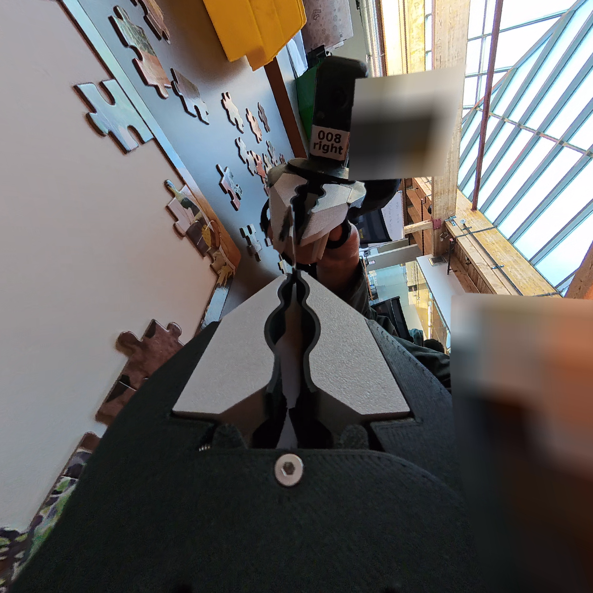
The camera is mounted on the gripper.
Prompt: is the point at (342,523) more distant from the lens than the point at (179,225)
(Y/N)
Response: N

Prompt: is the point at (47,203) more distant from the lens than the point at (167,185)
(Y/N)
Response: N

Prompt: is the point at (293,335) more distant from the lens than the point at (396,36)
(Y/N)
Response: N

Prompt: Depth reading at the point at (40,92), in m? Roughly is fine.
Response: 0.10

